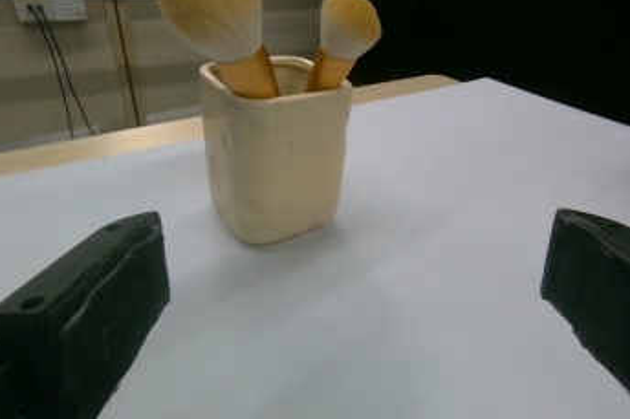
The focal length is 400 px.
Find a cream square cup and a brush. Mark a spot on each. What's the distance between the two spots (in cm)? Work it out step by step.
Cream square cup: pixel (273, 138), depth ~ 23.2 cm
Brush: pixel (211, 8), depth ~ 17.1 cm
Difference across the image ~ 5.1 cm
Depth difference = 23.2 - 17.1 = 6.1 cm
Distance = sqrt(difference across the image**2 + depth difference**2) = sqrt(5.1**2 + 6.1**2) = 8.0 cm
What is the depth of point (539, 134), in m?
0.485
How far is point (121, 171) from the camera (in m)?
0.352
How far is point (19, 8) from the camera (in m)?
1.069
